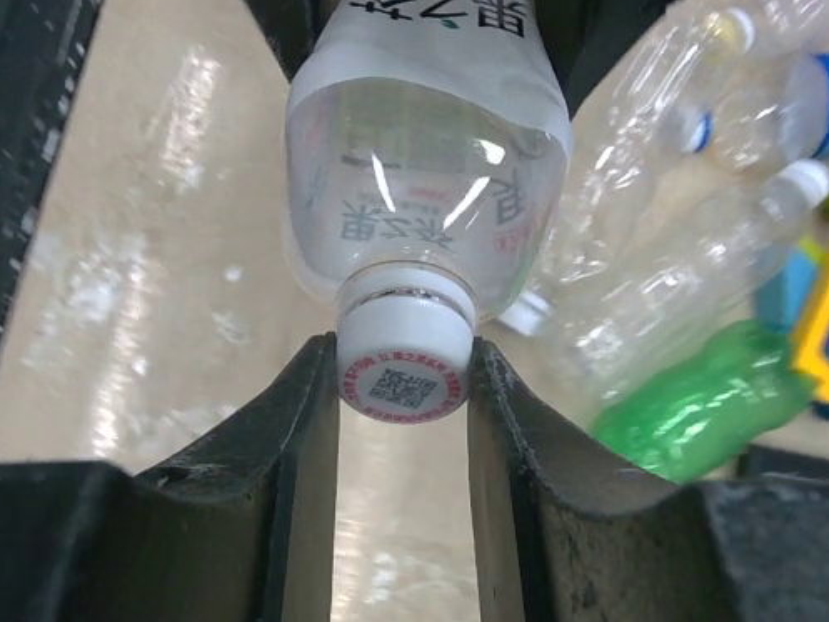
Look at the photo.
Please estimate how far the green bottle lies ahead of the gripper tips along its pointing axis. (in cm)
9.1 centimetres

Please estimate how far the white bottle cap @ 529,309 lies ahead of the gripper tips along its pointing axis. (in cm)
14.0 centimetres

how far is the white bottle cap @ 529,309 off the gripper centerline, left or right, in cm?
Right 6.7 centimetres

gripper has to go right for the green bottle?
Yep

